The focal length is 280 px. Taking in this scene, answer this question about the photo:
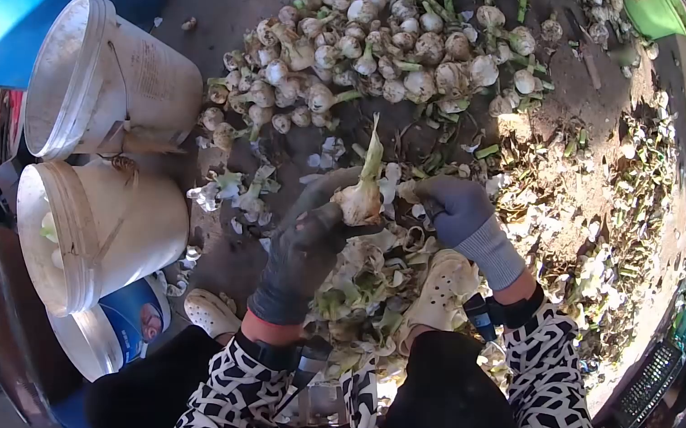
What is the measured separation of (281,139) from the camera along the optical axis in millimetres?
549

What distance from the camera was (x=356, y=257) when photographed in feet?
1.76

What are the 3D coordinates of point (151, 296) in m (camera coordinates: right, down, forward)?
(-0.510, 0.237, 0.602)

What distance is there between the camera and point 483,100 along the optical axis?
1.623 ft

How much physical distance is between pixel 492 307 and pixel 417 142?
34.5 cm

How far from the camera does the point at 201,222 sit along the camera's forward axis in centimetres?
60.7

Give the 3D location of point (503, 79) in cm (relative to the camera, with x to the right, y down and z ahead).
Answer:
(34.9, -27.7, 47.4)

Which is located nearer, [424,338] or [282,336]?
[282,336]

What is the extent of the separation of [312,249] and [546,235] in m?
0.57

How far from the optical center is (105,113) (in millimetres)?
309

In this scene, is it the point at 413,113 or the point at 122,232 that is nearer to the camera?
the point at 122,232

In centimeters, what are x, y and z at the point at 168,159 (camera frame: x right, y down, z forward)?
(-37.9, -11.1, 51.3)

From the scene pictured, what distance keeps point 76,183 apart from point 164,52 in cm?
31.6

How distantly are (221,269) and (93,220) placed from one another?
348 mm

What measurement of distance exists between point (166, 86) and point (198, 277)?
459 millimetres

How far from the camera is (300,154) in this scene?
0.56 m

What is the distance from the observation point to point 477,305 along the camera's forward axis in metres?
0.31

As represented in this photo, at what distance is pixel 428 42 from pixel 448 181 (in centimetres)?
29.2

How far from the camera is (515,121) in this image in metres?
0.49

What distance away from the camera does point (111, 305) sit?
0.44 m

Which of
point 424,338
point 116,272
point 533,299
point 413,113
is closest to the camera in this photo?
point 533,299

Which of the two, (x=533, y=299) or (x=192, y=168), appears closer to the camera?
(x=533, y=299)

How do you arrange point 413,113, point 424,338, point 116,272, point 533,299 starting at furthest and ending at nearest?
point 424,338 > point 413,113 > point 116,272 > point 533,299
